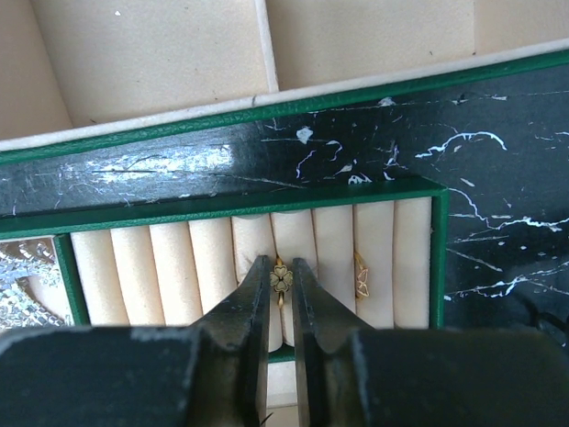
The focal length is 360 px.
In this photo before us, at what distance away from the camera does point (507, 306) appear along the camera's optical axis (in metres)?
0.176

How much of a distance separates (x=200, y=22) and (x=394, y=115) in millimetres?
84

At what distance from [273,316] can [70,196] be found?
0.100 meters

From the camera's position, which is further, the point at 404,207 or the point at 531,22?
the point at 404,207

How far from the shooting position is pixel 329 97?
8.9cm

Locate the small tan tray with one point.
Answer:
(437, 252)

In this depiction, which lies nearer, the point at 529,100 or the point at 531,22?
the point at 531,22

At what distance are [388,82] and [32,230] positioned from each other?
0.133m

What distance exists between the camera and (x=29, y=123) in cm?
11.3

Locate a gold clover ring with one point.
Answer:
[280,278]

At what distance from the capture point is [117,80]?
0.137 m

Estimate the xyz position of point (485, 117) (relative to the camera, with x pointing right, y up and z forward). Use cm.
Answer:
(8.6, 4.1, 15.2)

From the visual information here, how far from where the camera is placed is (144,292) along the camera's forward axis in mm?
143

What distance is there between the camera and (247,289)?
0.107 m

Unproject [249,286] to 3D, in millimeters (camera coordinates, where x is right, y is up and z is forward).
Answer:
(-11, -22, 109)

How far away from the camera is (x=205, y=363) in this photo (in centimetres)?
4.0

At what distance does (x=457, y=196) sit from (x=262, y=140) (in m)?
0.090

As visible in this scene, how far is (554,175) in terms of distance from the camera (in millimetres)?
161

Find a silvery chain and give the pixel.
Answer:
(16, 280)

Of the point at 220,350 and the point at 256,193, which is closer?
the point at 220,350
